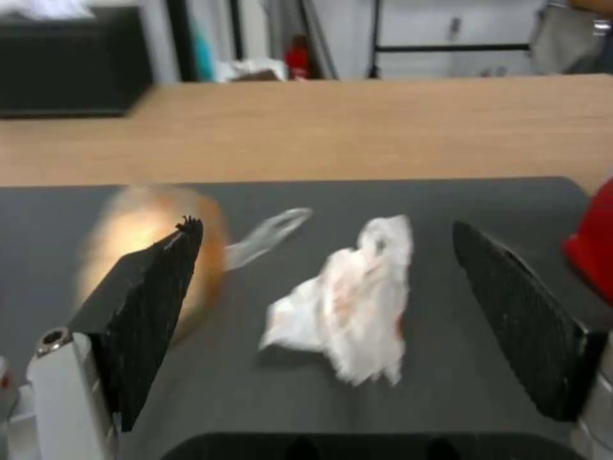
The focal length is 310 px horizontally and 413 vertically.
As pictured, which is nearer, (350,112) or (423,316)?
(423,316)

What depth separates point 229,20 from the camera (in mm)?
1182

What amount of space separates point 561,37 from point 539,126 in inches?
58.14

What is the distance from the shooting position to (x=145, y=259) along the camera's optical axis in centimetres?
9.2

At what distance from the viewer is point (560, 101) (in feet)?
1.607

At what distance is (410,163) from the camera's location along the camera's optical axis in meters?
0.354

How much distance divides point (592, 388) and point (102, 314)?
116mm

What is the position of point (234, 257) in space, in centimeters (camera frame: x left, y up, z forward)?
(5.9, -1.8, 25.0)

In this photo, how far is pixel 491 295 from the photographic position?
103 millimetres

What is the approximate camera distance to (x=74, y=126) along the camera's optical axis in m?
0.433

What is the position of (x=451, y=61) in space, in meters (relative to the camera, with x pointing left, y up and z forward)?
(-1.282, 1.109, 2.748)

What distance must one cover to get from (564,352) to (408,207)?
0.754 ft

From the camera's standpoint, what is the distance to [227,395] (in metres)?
0.184

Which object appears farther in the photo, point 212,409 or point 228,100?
point 228,100

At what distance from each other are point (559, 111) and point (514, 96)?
0.062m

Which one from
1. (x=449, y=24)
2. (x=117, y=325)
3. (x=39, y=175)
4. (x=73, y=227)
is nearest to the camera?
(x=117, y=325)

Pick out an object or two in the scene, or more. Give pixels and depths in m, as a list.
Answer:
- black tissue box (70, 61): 0.421 m
- crumpled white tissue (348, 300): 0.197 m

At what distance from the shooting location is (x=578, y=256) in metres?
0.236
